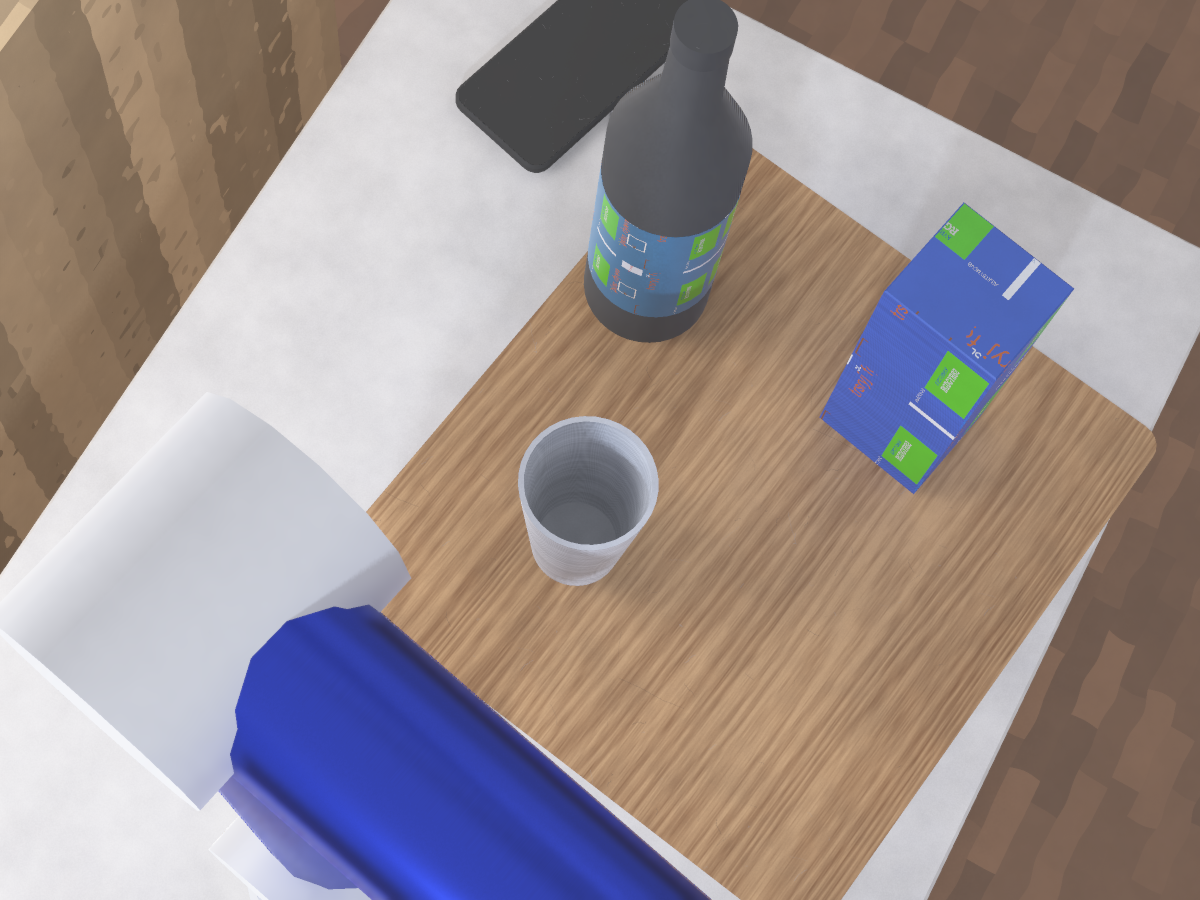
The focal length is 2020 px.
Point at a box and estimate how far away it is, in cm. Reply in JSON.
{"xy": [942, 346], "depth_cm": 101.8}
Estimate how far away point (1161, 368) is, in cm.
122.3
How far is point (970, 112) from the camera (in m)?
2.011
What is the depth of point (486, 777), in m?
0.633
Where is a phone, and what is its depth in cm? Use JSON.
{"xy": [566, 74], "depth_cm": 124.9}
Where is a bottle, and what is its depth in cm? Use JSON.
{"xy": [669, 184], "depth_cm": 101.8}
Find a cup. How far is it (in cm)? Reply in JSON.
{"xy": [585, 496], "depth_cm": 115.6}
